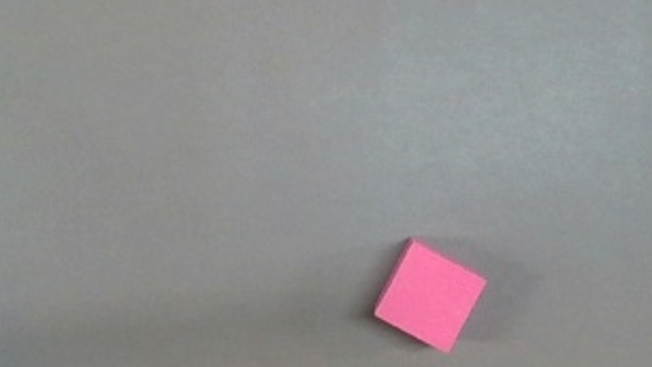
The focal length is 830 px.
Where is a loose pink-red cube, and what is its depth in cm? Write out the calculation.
Location: (433, 295)
Opposite edges: (391, 277), (469, 316)
Size in pixels = √((469 − 391)² + (316 − 277)²) = 87 px
True size ≈ 6.2 cm
Distance from the camera = focal length × true size / size in pixels = 830 × 6.2 / 87 = 59.1 cm
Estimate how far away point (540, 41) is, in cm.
62.4
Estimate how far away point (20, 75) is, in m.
0.625
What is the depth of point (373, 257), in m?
0.638
